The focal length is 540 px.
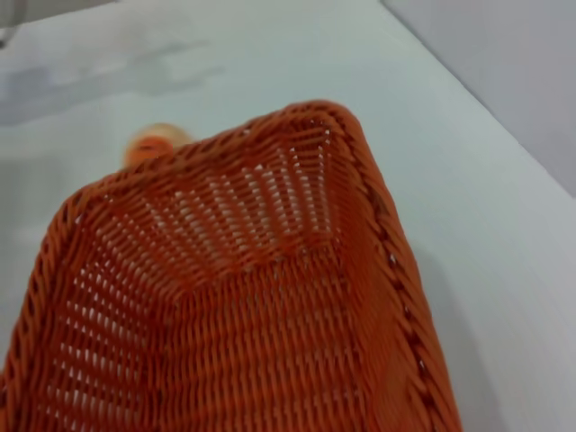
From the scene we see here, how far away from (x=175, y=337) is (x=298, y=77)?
0.338 meters

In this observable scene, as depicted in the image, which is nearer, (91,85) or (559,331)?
(559,331)

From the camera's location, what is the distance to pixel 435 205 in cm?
44.8

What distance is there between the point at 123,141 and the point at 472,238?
1.152ft

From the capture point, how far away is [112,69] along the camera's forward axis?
0.659m

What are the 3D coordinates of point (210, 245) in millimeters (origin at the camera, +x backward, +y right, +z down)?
(-395, -61, 20)

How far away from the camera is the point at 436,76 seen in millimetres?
573

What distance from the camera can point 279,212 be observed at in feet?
1.288

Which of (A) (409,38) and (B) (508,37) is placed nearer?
(B) (508,37)

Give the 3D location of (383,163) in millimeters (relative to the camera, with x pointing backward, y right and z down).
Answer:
(-491, 81, -49)

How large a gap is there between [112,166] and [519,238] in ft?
1.216

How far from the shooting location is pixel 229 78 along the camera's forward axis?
0.619 m

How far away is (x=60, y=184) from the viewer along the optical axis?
51.5 cm

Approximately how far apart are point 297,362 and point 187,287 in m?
0.108

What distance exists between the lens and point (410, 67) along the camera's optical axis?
0.595m

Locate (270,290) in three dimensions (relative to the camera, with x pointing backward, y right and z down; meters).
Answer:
(-0.397, -0.017, 0.053)

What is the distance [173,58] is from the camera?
26.05 inches

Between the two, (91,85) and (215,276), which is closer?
(215,276)

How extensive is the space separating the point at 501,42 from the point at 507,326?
24.2 centimetres

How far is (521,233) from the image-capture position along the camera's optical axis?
0.417 m

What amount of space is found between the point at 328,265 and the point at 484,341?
0.116 metres
